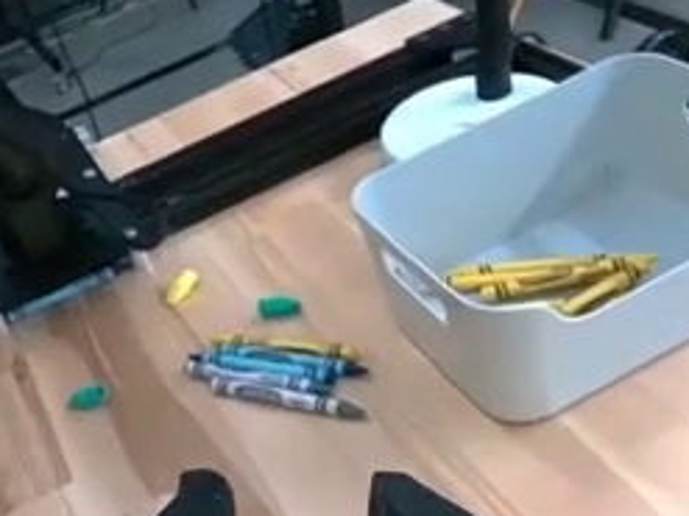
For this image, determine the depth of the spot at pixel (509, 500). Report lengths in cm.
In camera coordinates, the spot at pixel (509, 500) has a depth of 40.7 cm.
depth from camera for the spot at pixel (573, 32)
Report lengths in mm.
The camera is separated from the spot at pixel (573, 32) by 2597 mm.
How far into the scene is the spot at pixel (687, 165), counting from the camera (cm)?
From the viewpoint of this photo, the spot at pixel (687, 165) is 52.6 cm away.
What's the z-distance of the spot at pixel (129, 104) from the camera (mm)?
The estimated depth of the spot at pixel (129, 104) from the camera is 2828 mm.
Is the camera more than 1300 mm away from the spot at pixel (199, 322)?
no
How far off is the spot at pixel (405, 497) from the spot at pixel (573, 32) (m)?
Measured in 3D, the distance from the spot at pixel (573, 32) to the spot at pixel (405, 497) is 2.646 m.
